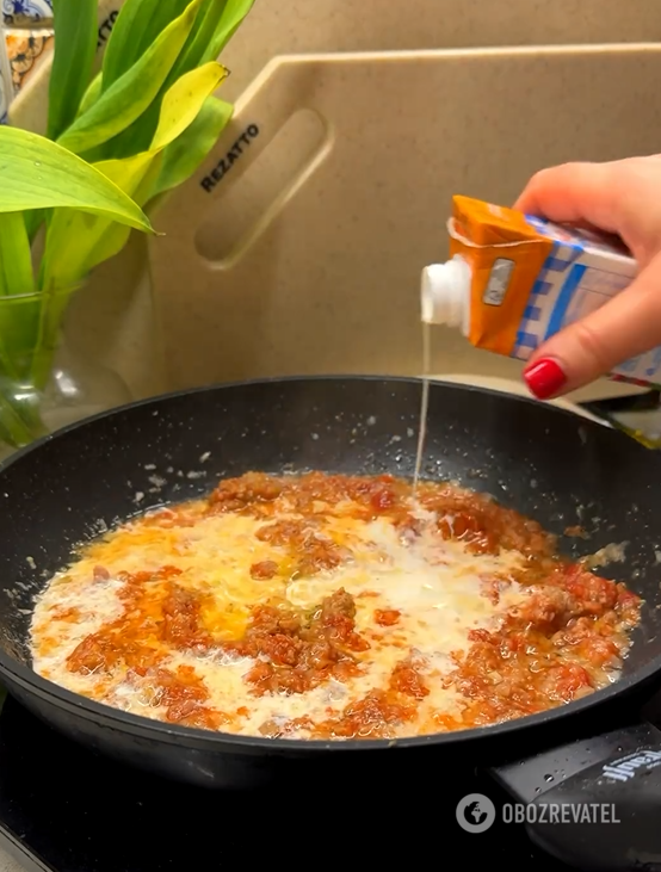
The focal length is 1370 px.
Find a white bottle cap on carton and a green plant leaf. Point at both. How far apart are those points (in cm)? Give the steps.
White bottle cap on carton: at (446, 294), depth ≈ 55.0 cm
Green plant leaf: at (130, 177), depth ≈ 59.5 cm
Offset in the image plane ≈ 14.4 cm
Depth offset = 59.5 - 55.0 = 4.5 cm
Total distance = √(offset in the image plane² + depth offset²) = √(14.4² + 4.5²) = 15.1 cm
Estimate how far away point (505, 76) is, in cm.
68.4
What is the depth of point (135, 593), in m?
0.581
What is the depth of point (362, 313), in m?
0.737
